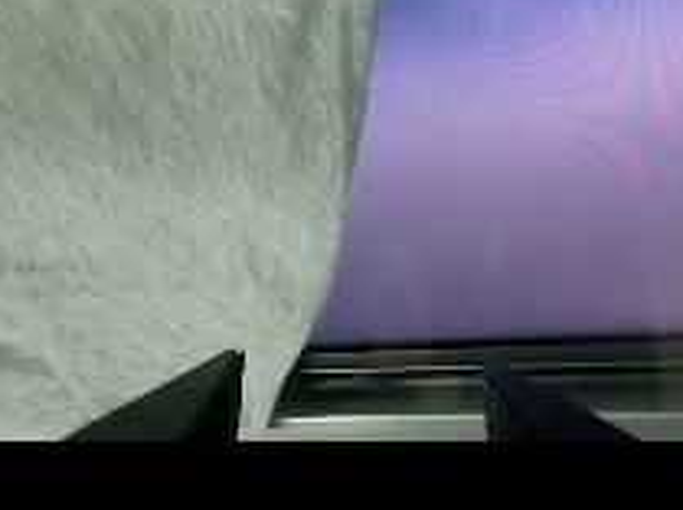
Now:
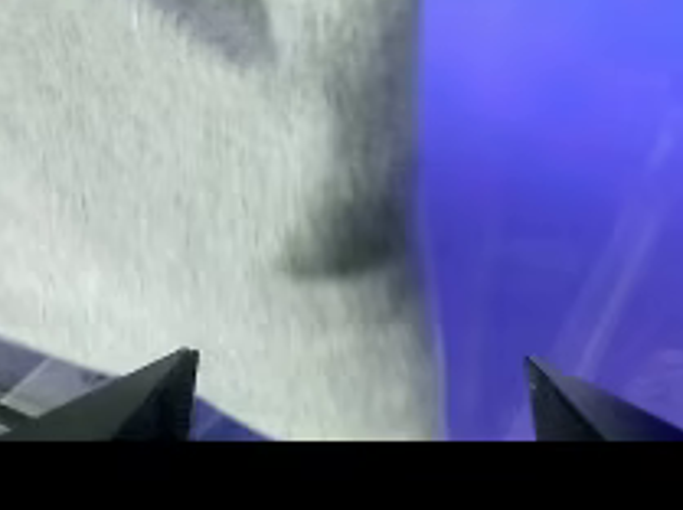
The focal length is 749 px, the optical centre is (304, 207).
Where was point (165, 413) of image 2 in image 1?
on the gripper
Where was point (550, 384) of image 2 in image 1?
on the gripper
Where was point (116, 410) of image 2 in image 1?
on the gripper
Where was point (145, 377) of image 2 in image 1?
on the gripper
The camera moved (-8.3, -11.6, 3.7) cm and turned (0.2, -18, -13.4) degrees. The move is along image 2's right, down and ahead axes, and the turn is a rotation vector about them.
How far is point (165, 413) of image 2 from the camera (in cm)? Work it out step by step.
In image 1: it moves with the camera, so can't triangulate
Depth by eye ≈ 14.5 cm
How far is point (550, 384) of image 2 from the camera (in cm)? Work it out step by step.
In image 1: it moves with the camera, so can't triangulate
Depth by eye ≈ 14.4 cm
